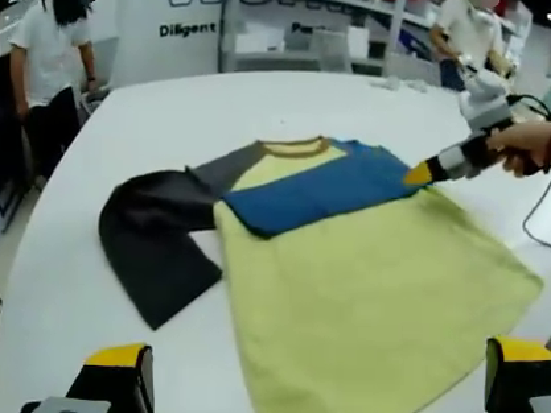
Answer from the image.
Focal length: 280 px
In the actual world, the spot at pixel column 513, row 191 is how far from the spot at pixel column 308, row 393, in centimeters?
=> 54.9 cm
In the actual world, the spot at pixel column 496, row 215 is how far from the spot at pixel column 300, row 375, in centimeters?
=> 39.4 cm
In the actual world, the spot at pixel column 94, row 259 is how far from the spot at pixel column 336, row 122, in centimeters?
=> 54.0 cm
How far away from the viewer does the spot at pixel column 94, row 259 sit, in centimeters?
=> 26.2 cm
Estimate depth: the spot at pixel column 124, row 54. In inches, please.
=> 78.3 in
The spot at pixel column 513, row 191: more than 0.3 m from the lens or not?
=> yes
